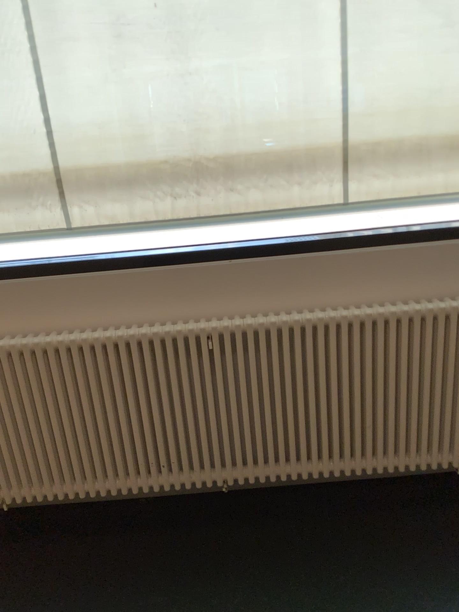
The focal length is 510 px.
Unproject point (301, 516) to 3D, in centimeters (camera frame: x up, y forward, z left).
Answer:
(-90, 210, -30)

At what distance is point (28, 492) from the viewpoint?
86.1 inches

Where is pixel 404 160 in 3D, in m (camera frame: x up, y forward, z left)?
(1.22, 4.44, -1.54)

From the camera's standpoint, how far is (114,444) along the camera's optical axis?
6.95ft

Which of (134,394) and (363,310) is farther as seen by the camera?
(134,394)

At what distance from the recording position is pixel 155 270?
6.56 ft

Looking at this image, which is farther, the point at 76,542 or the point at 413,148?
the point at 413,148

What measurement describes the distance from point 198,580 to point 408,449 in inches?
38.6

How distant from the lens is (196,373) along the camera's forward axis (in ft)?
6.63

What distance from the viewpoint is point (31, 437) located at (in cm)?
210

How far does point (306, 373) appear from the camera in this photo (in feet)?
6.57

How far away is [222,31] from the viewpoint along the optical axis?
6.33 feet

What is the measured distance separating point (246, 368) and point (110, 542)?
0.90m

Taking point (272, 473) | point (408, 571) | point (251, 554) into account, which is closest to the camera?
point (408, 571)

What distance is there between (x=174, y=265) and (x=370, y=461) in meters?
1.15

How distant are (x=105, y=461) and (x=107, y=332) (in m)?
0.60

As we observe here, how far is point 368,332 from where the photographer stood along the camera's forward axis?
1946 mm

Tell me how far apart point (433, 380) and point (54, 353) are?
4.90 ft

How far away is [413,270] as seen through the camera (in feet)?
6.44

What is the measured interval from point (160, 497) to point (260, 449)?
1.72ft

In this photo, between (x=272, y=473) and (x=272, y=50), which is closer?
(x=272, y=50)

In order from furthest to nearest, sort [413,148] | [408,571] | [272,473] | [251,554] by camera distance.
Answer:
[413,148], [272,473], [251,554], [408,571]

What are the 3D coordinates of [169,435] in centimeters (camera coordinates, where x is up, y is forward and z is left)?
(-57, 212, 25)
